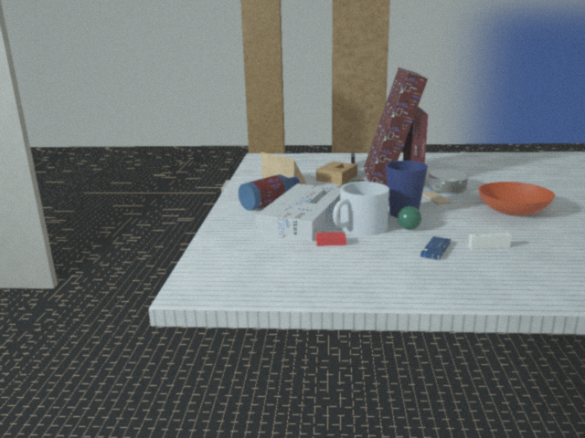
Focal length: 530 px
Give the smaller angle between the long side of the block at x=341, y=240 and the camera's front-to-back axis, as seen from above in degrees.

90°

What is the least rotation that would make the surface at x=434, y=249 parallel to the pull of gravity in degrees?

89°

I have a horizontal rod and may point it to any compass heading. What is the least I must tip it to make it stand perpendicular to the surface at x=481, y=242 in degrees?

0°

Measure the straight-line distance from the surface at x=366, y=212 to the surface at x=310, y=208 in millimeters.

109 mm

